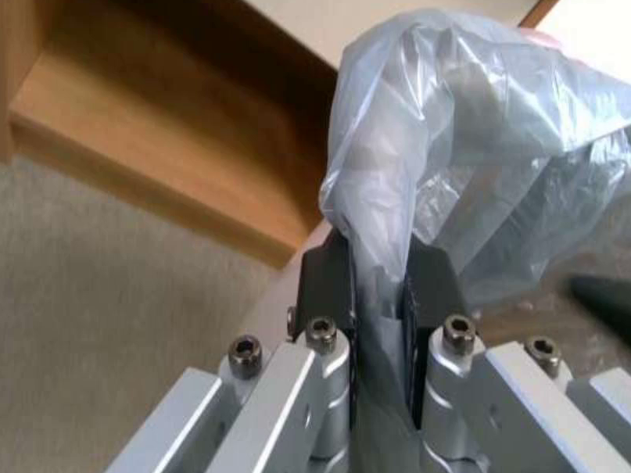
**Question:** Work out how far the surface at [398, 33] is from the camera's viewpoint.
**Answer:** 11.2 cm

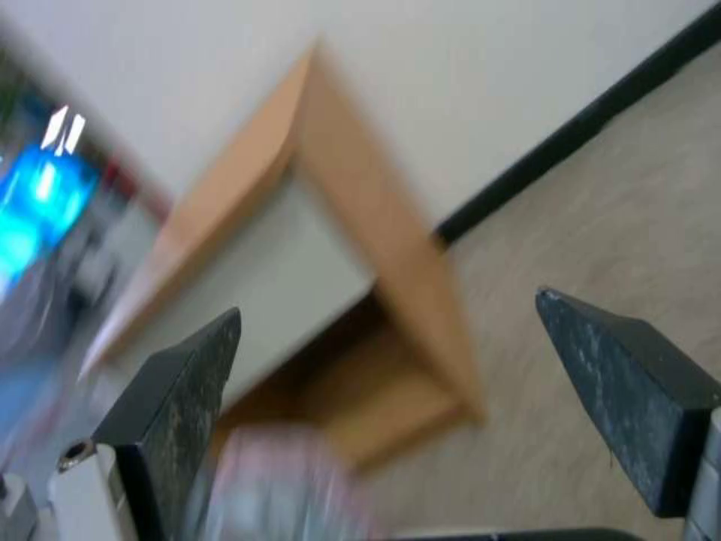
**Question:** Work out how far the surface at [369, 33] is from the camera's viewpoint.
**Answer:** 64.3 cm

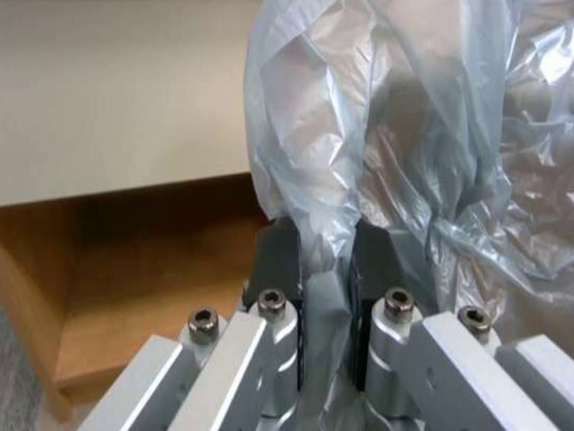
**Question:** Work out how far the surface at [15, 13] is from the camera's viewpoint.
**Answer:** 23.3 cm

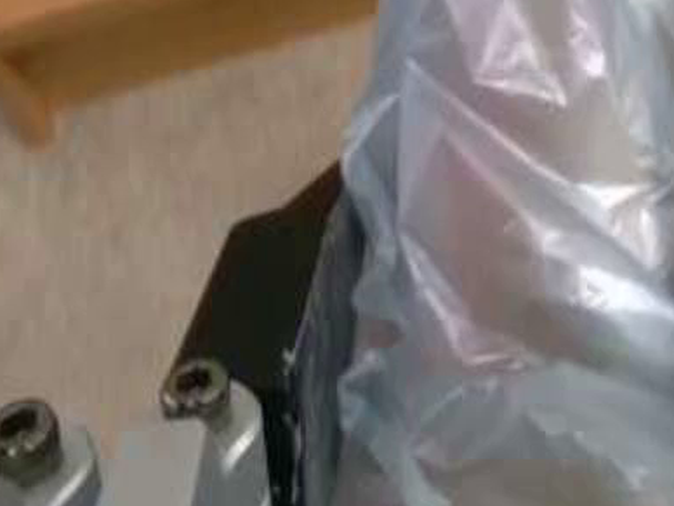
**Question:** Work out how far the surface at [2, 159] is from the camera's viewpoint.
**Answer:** 48.9 cm

